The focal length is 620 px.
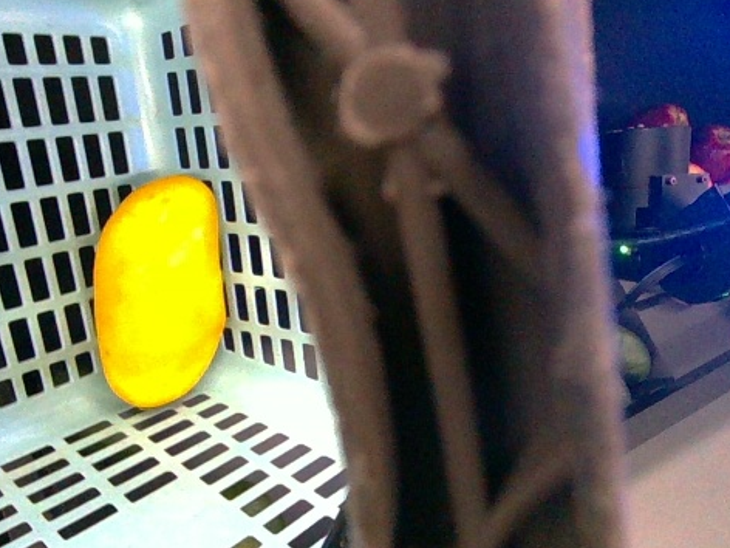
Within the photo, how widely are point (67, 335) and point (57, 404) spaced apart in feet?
0.118

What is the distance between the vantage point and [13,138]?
27.8 cm

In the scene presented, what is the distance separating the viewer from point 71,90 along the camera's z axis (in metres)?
0.292

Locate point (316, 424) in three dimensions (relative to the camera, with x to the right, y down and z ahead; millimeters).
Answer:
(-23, 72, 291)

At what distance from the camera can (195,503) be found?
25.5 centimetres

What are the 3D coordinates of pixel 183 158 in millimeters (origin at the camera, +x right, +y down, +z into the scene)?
(-93, -59, 318)

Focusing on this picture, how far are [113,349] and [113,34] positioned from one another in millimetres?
152

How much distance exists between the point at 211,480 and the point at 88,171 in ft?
0.528

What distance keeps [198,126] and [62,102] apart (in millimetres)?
63

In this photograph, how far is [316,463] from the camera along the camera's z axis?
26.9 centimetres

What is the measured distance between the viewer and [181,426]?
0.299 m

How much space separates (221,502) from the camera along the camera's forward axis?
0.255m

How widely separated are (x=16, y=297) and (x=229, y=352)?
0.109 meters

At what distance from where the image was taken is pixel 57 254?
30.0 centimetres

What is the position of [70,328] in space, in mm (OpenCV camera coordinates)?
(-150, 28, 309)

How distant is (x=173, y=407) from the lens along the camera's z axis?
12.34 inches

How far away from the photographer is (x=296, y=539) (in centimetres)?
23.4

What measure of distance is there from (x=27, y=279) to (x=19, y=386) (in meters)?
0.053
